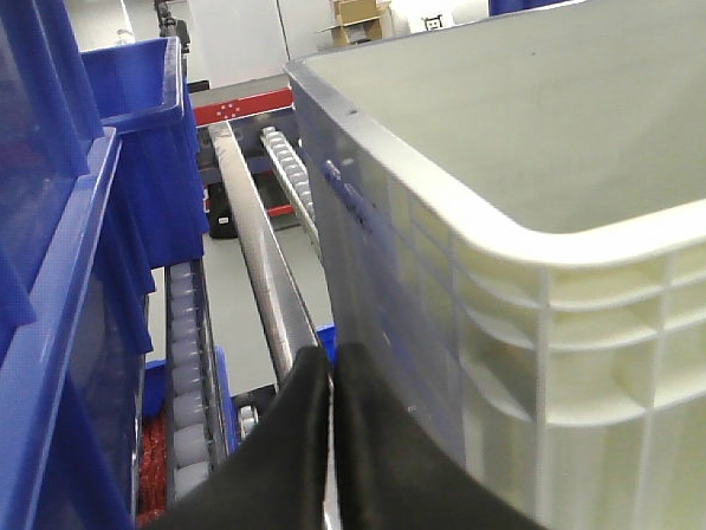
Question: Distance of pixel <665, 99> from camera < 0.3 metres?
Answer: No

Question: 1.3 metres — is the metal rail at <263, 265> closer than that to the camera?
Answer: Yes

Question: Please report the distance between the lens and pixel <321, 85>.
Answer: Approximately 0.319 metres

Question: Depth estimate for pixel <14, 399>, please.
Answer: Approximately 0.197 metres

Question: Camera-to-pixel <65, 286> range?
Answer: Approximately 0.262 metres

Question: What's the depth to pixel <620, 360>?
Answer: Approximately 0.173 metres

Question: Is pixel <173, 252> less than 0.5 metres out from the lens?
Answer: No

